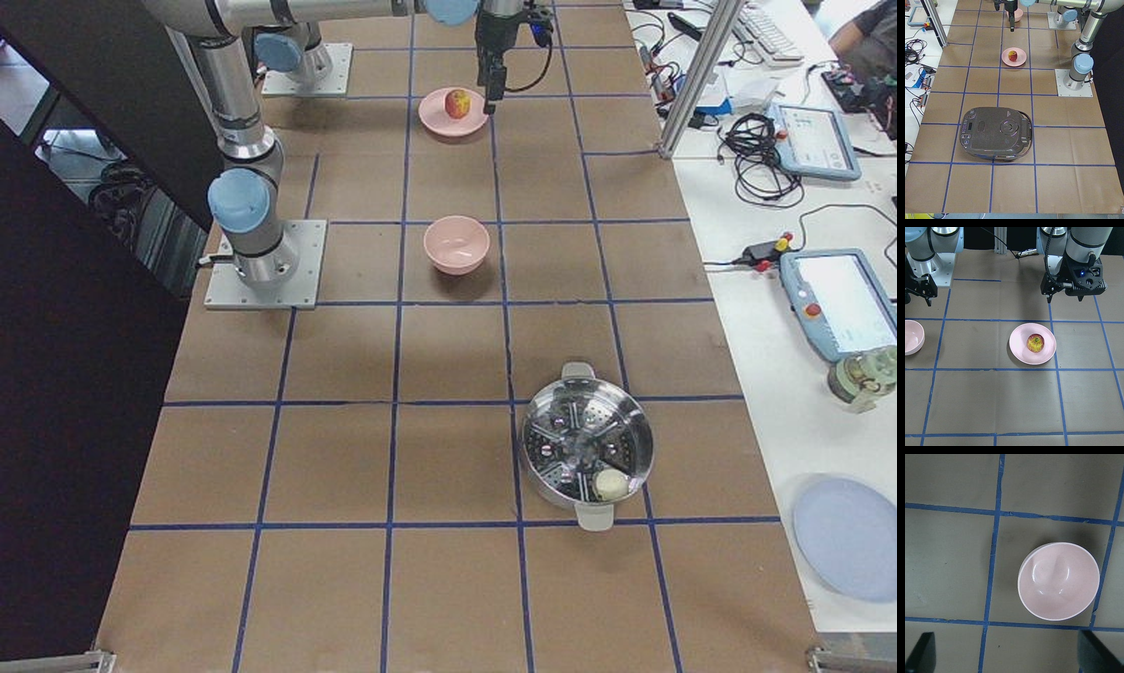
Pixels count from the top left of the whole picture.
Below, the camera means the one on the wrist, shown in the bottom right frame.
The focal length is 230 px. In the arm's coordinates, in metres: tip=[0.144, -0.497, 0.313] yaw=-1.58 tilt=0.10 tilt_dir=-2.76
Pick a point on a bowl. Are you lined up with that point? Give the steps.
Bowl: at (1058, 580)
Spot straight below the gripper: (987, 551)
Offset right in the image: about 0.147 m
Offset up in the image: about -0.065 m
Image right, in the arm's axes = (cos(yaw), sin(yaw)) = (cos(-1.58), sin(-1.58)) = (-0.009, -1.000)
Image up, in the arm's axes = (-sin(yaw), cos(yaw)) = (1.000, -0.009)
Move = offset right * image right + offset up * image up = 0.147 * (-0.009, -1.000) + (-0.065) * (1.000, -0.009) = (-0.066, -0.146) m
Target = tip + move = (0.144, -0.497) + (-0.066, -0.146) = (0.078, -0.643) m
Distance to move = sqrt((-0.066)^2 + (-0.146)^2) = 0.160 m
Lined up (within 0.02 m)? 0.160 >= 0.02, so no
